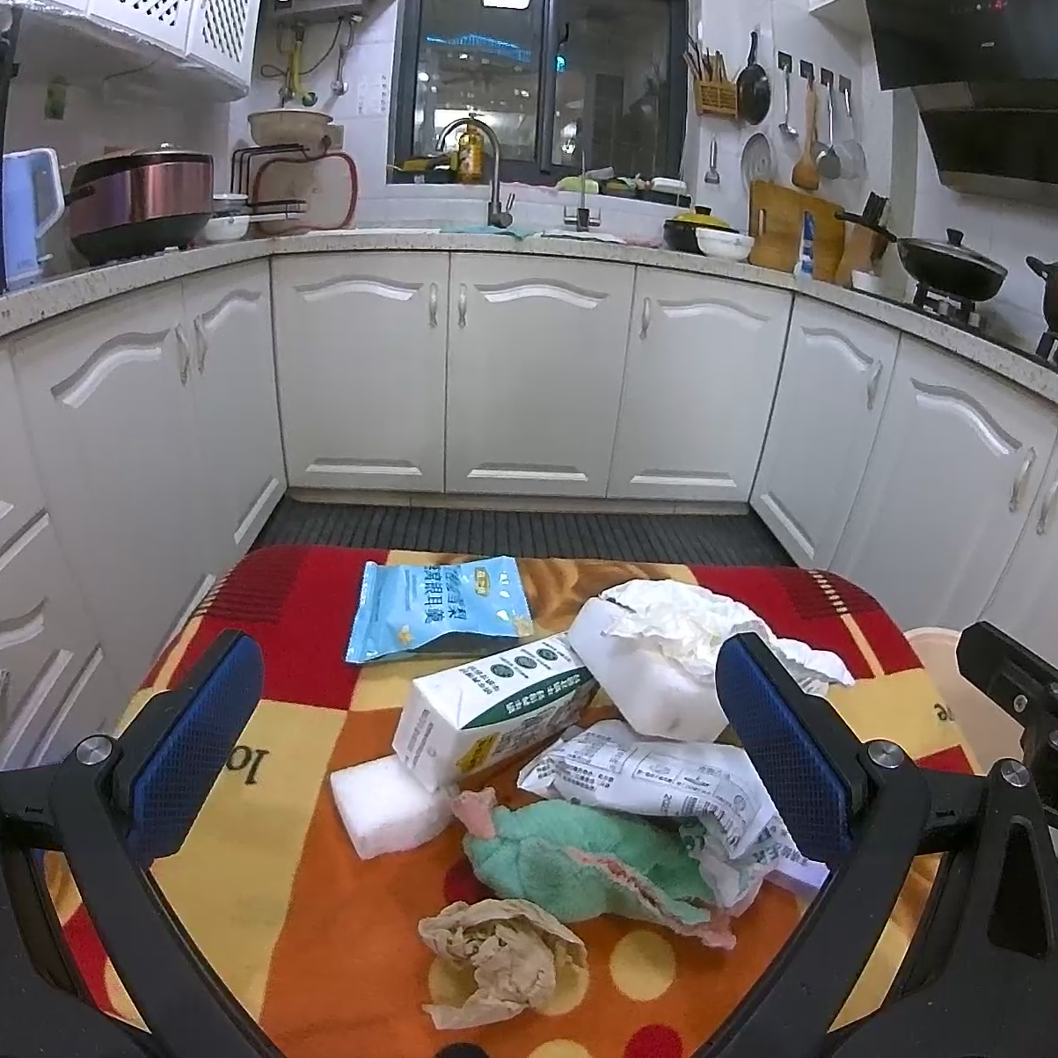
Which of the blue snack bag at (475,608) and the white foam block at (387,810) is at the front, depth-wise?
white foam block

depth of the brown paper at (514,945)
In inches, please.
5.7

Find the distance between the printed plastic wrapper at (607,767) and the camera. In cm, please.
21.4

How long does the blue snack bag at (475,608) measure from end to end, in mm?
118

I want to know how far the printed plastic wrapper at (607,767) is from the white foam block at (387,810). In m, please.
0.102

